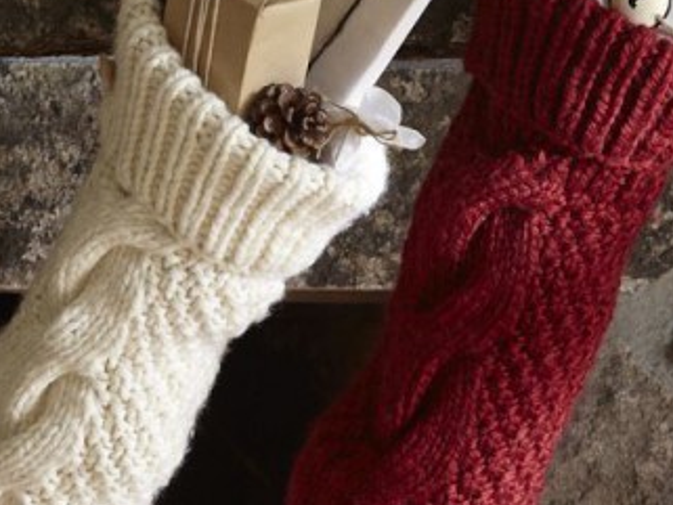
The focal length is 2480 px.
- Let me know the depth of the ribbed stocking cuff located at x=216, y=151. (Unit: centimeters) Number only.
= 134.3
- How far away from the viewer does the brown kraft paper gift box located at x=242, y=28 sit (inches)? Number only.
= 52.1
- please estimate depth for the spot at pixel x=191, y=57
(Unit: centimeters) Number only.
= 136.2
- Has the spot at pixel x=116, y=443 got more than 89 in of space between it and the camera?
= no
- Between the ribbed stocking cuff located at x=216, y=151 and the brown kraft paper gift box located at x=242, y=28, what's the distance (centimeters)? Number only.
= 6.9
